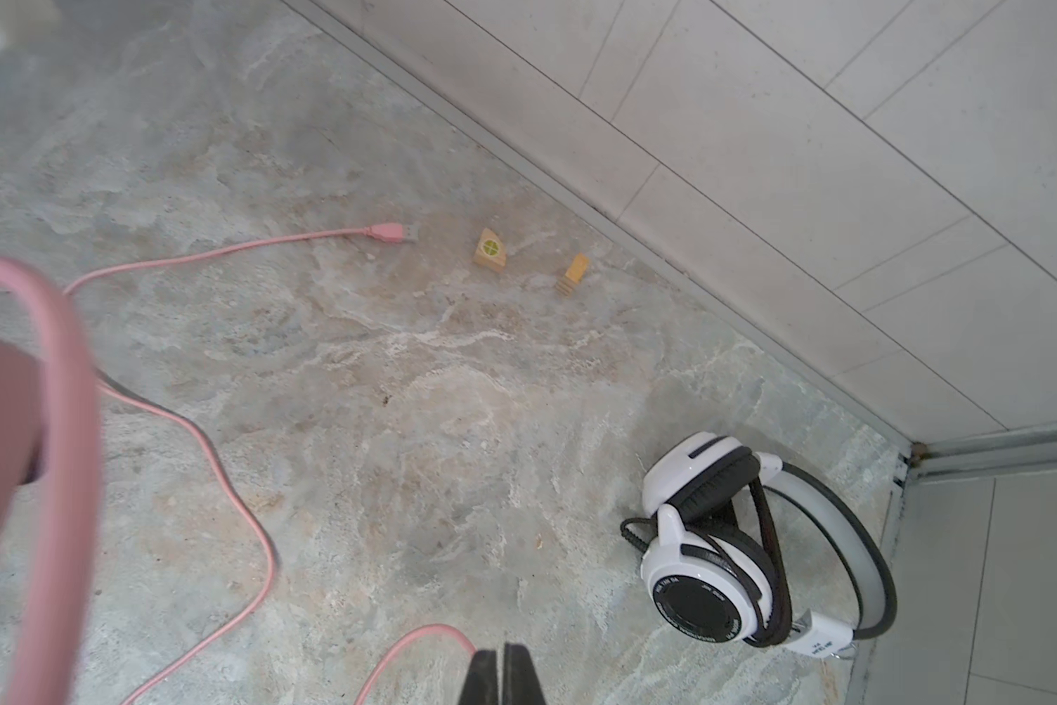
1. Suppose the gripper picks items starting from the bottom of the frame and working up. Which of the white headphones or the ear cup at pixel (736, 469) does it pick second?
(1) the white headphones
(2) the ear cup
(2)
2. Going from the top of the image toward the bottom, which do you get to later: the white headphones or the ear cup?
(1) the ear cup
(2) the white headphones
(2)
3. After exchanging the two side halves of this picture, would the left half contain the white headphones?
(1) no
(2) yes
(2)
